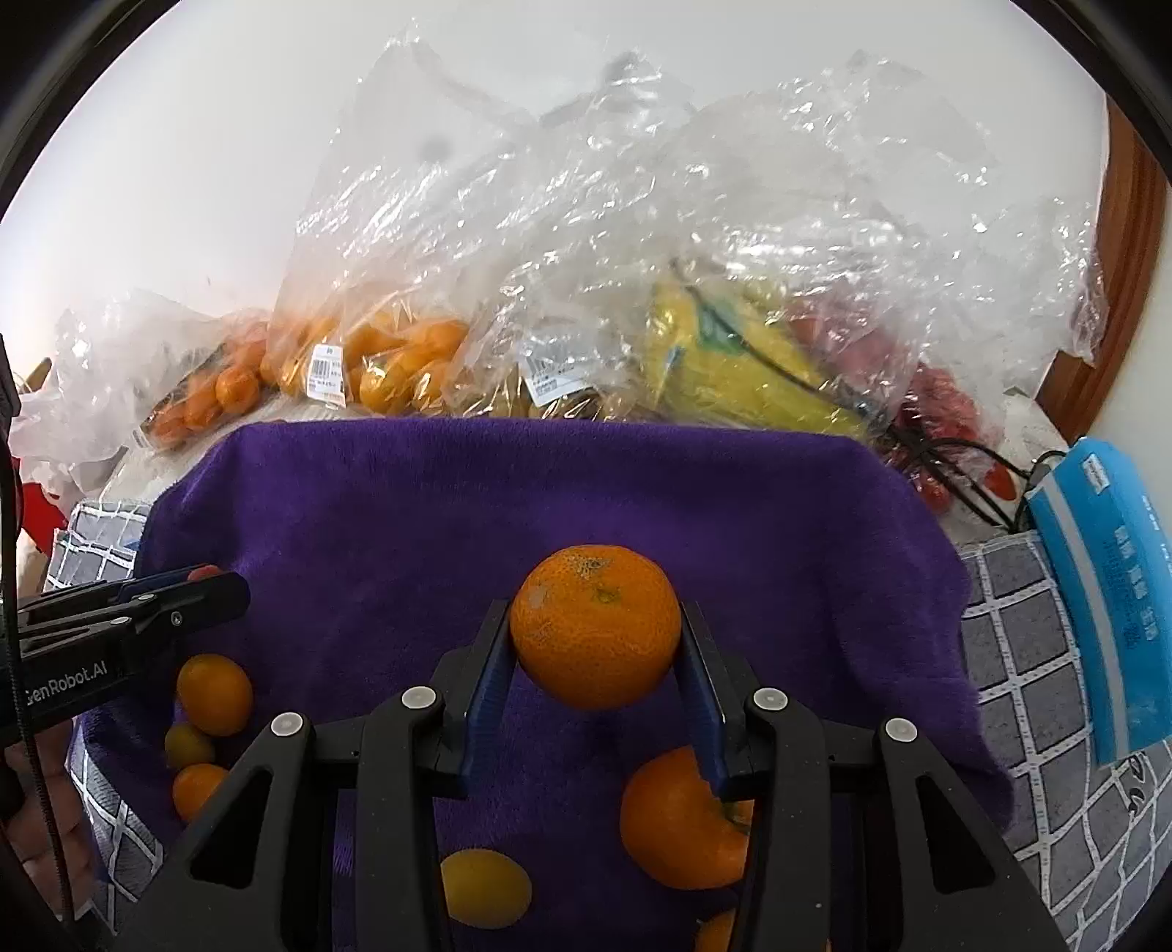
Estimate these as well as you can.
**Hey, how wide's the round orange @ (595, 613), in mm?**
39 mm

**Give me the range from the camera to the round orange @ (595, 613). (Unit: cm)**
9.5 cm

